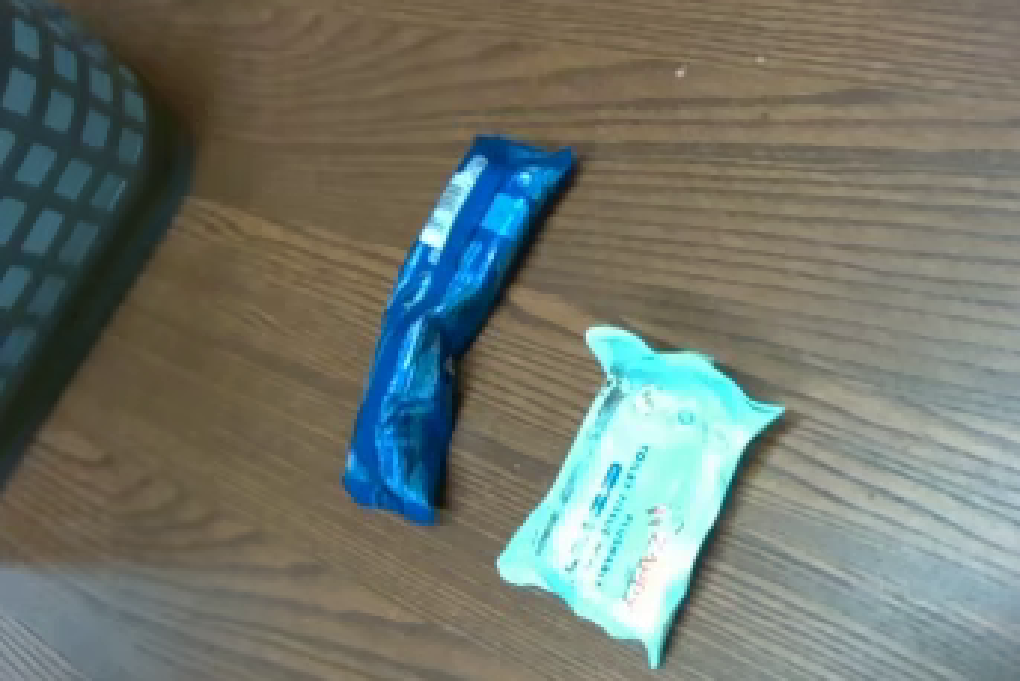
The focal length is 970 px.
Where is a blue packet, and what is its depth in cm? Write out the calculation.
Position in the image: (512, 173)
Edges: (374, 506), (515, 142)
Size in the image = sqrt((515 - 374)**2 + (506 - 142)**2) = 390 px
Actual size ~ 18.4 cm
Distance from the camera = focal length * actual size / size in the image = 970 * 18.4 / 390 = 45.8 cm
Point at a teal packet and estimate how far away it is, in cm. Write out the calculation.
Position in the image: (605, 548)
Edges: (571, 605), (694, 353)
Size in the image = sqrt((694 - 571)**2 + (605 - 353)**2) = 280 px
Actual size ~ 11.6 cm
Distance from the camera = focal length * actual size / size in the image = 970 * 11.6 / 280 = 40.2 cm
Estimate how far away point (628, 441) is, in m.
0.398
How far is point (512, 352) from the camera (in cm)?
45.9
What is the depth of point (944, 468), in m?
0.363
